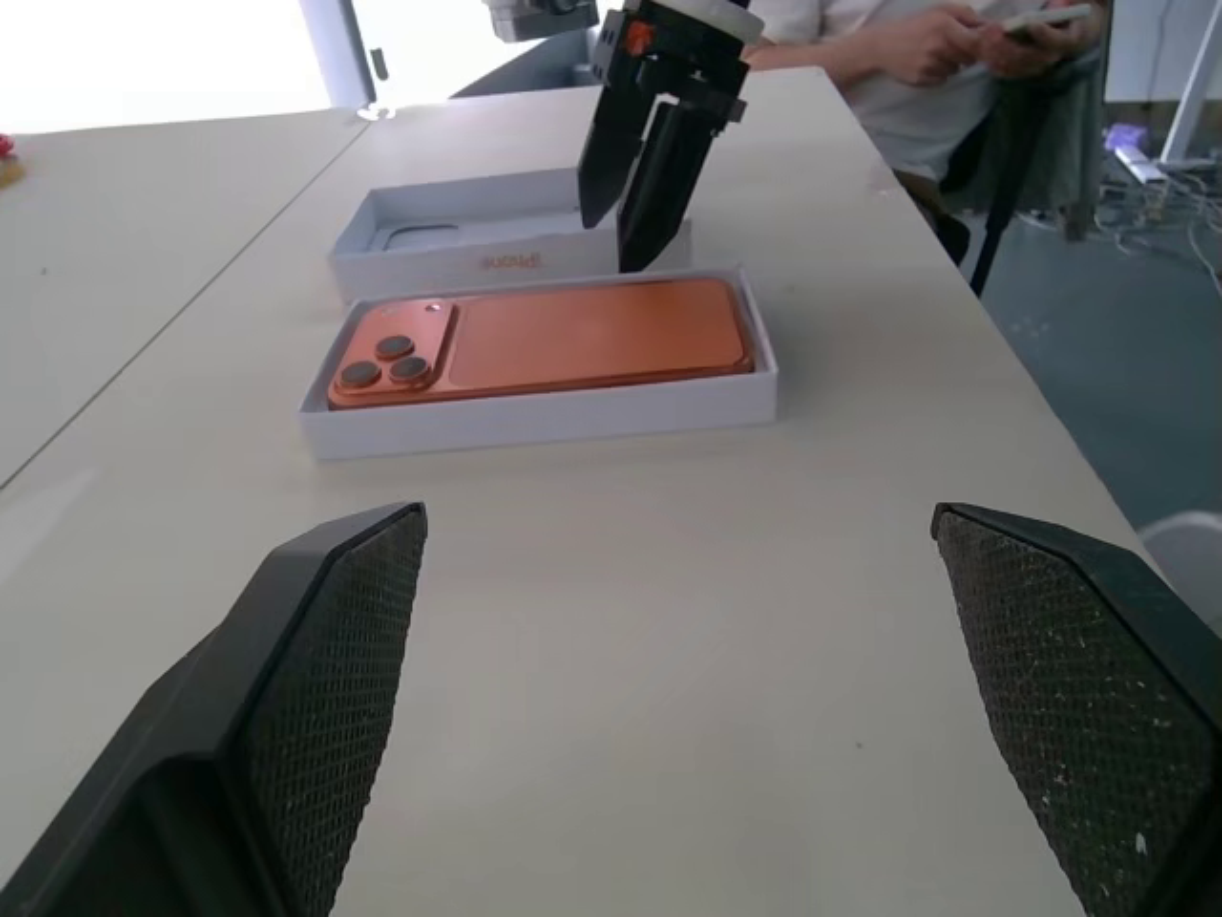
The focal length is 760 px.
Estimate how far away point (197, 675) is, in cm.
6.1
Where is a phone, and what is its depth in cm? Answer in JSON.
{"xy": [417, 352], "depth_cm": 29.1}
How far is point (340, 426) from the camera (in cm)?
27.7
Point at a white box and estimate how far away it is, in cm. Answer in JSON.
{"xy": [722, 400], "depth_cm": 27.1}
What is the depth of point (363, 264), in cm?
37.3
